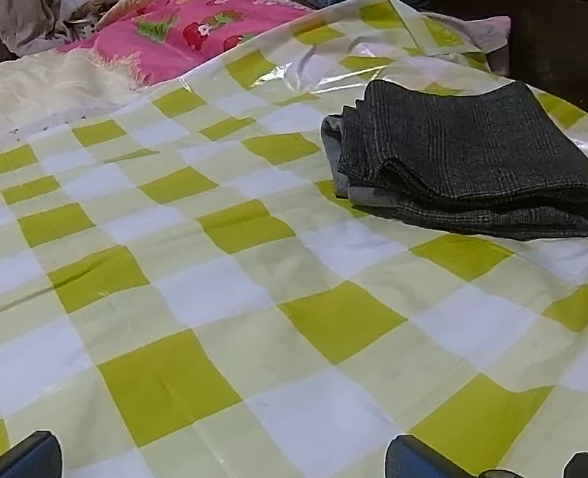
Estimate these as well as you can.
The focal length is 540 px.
what depth is the pink printed quilt located at (174,29) at
A: 21.3 cm
B: 42.6 cm
C: 169.9 cm
D: 85.0 cm

D

Estimate, in the real 3D scene, the distance from the green-and-white checked sheet located at (145,275) to the pink printed quilt located at (174,29).
A: 64.9 cm
B: 30.0 cm
C: 140.4 cm

A

How far back from pixel (209,334) is the green-and-white checked sheet located at (145,275) along the optical axis?
A: 3.0 cm
B: 4.7 cm

B

